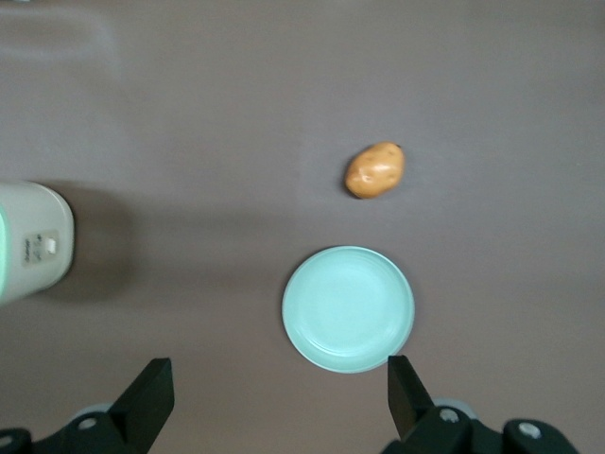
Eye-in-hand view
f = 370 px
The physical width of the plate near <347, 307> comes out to 0.200 m.
